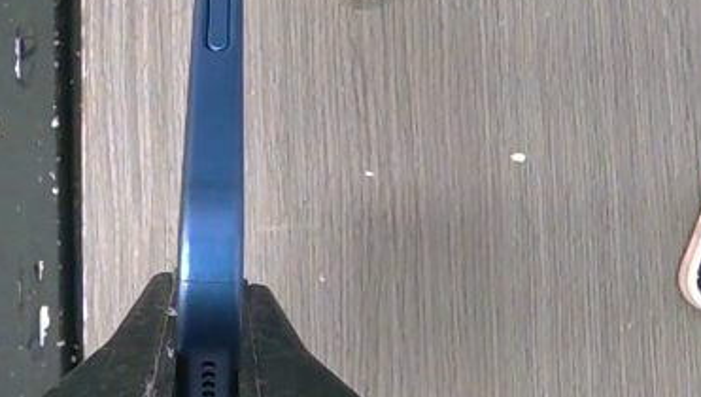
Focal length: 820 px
The camera sees the phone located at <216, 69> at a depth of 11 cm.
Of the spot at pixel <189, 293> and the spot at pixel <601, 154>, the one nearer the lens is the spot at pixel <189, 293>.
The z-distance from the camera to the spot at pixel <33, 159> is 36 cm.
Seen from the camera, the spot at pixel <571, 142> lies at a depth of 36 cm.
The z-distance from the camera to the spot at pixel <314, 59> is 36 cm.
The camera's distance to the spot at pixel <426, 348> comes out to 36 cm.
